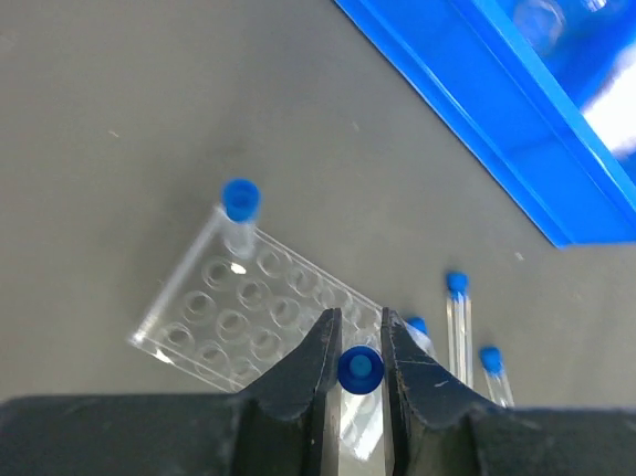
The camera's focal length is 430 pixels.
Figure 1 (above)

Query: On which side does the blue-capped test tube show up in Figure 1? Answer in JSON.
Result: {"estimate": "right"}
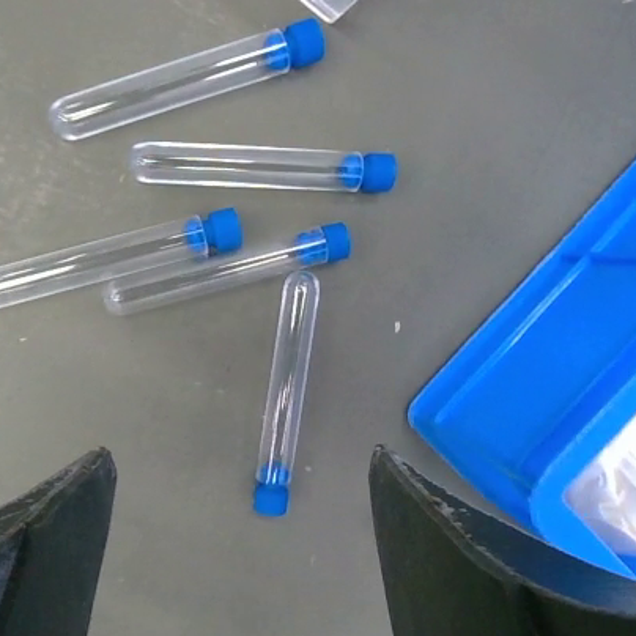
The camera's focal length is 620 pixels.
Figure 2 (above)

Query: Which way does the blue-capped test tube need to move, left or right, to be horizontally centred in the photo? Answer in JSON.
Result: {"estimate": "right"}
